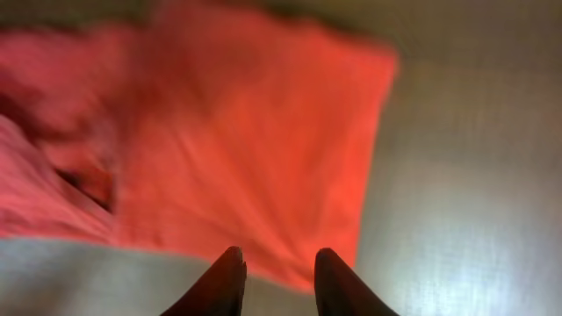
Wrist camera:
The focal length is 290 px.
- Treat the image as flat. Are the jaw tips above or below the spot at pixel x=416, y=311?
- Above.
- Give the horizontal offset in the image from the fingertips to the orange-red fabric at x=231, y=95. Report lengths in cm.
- 3.4 cm left.
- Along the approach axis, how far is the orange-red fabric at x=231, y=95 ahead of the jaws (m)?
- 0.128 m.
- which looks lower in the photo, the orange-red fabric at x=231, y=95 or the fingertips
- The fingertips.
